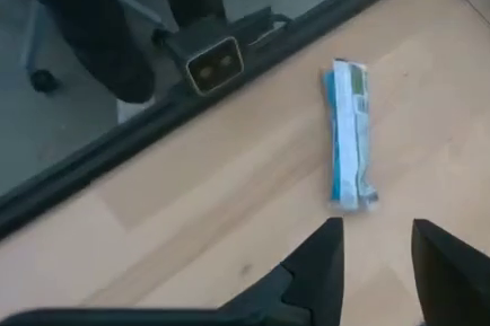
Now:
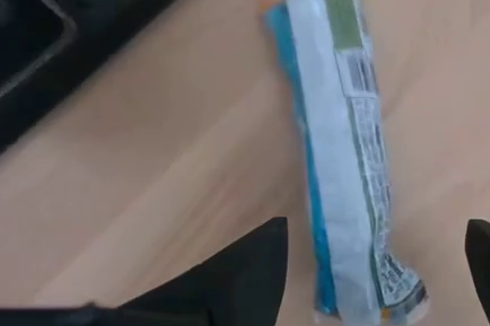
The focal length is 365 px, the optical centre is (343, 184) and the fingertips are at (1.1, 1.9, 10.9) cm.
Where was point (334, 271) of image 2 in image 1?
[341, 180]
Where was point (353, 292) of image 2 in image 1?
[347, 189]
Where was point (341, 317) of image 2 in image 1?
[341, 200]
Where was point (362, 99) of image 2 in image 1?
[362, 116]
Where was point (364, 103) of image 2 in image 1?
[362, 117]
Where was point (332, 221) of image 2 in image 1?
[343, 160]
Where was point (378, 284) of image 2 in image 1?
[358, 188]
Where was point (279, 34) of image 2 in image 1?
[328, 85]
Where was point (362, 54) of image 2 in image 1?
[364, 97]
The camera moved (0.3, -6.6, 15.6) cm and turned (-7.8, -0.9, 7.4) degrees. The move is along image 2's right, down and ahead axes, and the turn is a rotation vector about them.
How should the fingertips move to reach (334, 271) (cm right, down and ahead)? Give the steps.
In image 1: (341, 180)
Lens distortion: small
Corrected for the turn = (341, 180) rotated by (7.8, 0.9, -7.4) degrees = (343, 130)
Disparity in y = 130 − 271 = -141 px
Pixels from centre = 130 − 184 = -54 px
Depth = (focal length × move down − pixels from centre × move ahead) ÷ disparity = (365 × (-6.6) − (-54) × 15.6) ÷ (-141) = (-2409 − (-842.4)) ÷ (-141) = -1566.6 ÷ (-141) = 11.1 cm
Right of the camera = (x − centre x) × depth ÷ focal length = (334 − 343) × 11.1 ÷ 365 = -0.3 cm
Down from the camera = (y − centre y) × depth ÷ focal length = (271 − 184) × 11.1 ÷ 365 = 2.6 cm
From the fingertips = (right, down, depth) − fingertips = (-0.3, 2.6, 11.1) − (1.1, 1.9, 10.9) = (-1.4, 0.7, 0.2) cm
If I closed now, would that point be between the fingertips? yes
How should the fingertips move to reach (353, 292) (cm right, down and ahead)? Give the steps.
In image 1: (347, 189)
Lens distortion: small
Corrected for the turn = (347, 189) rotated by (7.8, 0.9, -7.4) degrees = (350, 138)
Disparity in y = 138 − 292 = -154 px
Pixels from centre = 138 − 184 = -46 px
Depth = (focal length × move down − pixels from centre × move ahead) ÷ disparity = (365 × (-6.6) − (-46) × 15.6) ÷ (-154) = (-2409 − (-717.6)) ÷ (-154) = -1691.4 ÷ (-154) = 11.0 cm
Right of the camera = (x − centre x) × depth ÷ focal length = (353 − 343) × 11.0 ÷ 365 = 0.3 cm
Down from the camera = (y − centre y) × depth ÷ focal length = (292 − 184) × 11.0 ÷ 365 = 3.3 cm
From the fingertips = (right, down, depth) − fingertips = (0.3, 3.3, 11.0) − (1.1, 1.9, 10.9) = (-0.8, 1.4, 0.1) cm
If I closed now, would that point be between the fingertips? maybe
